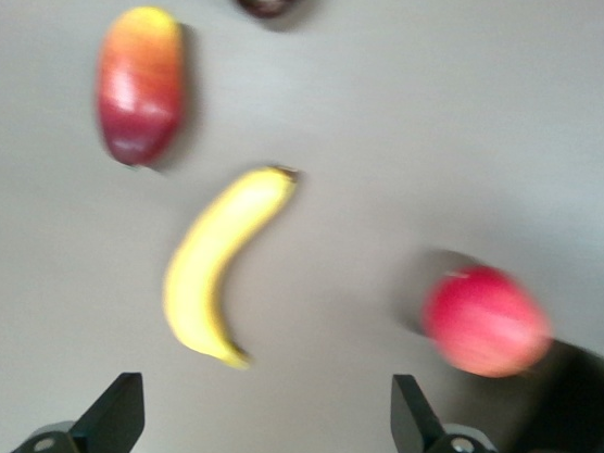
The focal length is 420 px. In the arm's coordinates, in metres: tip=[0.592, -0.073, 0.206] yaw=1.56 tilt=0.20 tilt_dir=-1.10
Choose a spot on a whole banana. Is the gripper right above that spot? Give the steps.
Whole banana: pixel (219, 266)
Going straight down, the gripper lands at: (323, 265)
Gap right in the image ≈ -0.087 m
Gap up in the image ≈ 0.002 m
Image right, in the arm's axes = (cos(yaw), sin(yaw)) = (cos(1.56), sin(1.56)) = (0.011, 1.000)
Image up, in the arm's axes = (-sin(yaw), cos(yaw)) = (-1.000, 0.011)
Move = gap right · image right + gap up · image up = -0.087 · (0.011, 1.000) + 0.002 · (-1.000, 0.011) = (-0.003, -0.087) m
New position = tip + move = (0.592, -0.073) + (-0.003, -0.087) = (0.589, -0.160) m
Distance to move = √((-0.003)² + (-0.087)²) = 0.087 m
Lined up (within 0.02 m)? 0.087 ≥ 0.02, so no
